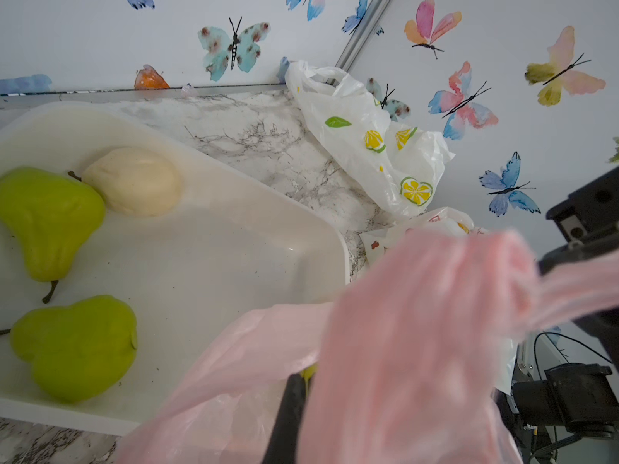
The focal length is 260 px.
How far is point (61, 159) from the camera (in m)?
0.262
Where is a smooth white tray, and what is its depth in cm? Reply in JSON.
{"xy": [326, 248], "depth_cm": 36.8}
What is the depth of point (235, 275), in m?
0.333
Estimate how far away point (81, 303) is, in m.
0.205
